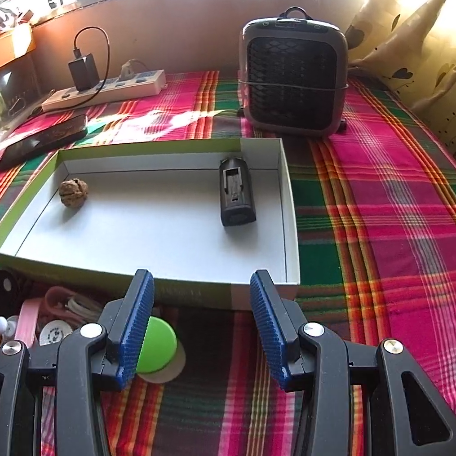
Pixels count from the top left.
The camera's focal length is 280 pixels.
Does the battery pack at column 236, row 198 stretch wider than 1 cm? Yes
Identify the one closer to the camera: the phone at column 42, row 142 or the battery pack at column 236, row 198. The battery pack
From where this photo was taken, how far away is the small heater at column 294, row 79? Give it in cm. About 25.0 cm
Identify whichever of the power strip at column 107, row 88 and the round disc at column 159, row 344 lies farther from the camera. The power strip
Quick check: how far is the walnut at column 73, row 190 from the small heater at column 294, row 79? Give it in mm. About 243 mm
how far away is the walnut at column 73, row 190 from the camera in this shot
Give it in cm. About 23.9 cm
